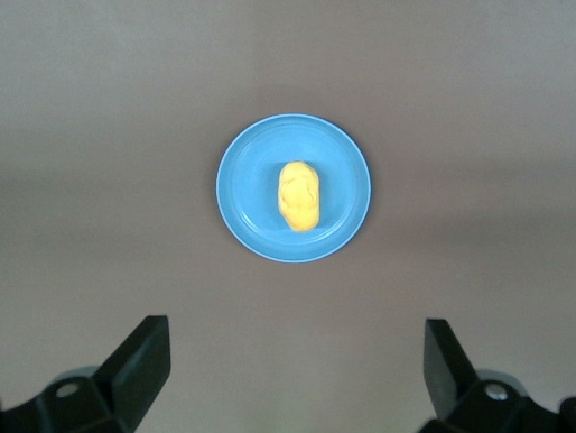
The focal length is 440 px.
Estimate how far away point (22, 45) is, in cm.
53.6
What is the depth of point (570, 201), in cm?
58.3
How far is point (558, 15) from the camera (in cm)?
54.0
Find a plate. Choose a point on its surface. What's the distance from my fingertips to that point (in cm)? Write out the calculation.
Where the fingertips would meet: at (301, 328), depth ≈ 16.4 cm
Plate: at (280, 139), depth ≈ 56.4 cm
Forward = object depth - fingertip depth = 56.4 - 16.4 = 40.0 cm
Right of the fingertips ≈ -5.3 cm
Down from the fingertips ≈ -9.9 cm
Distance = √(forward² + right² + down²) = √(40.0² + (-5.3)² + (-9.9)²) = 41.5 cm
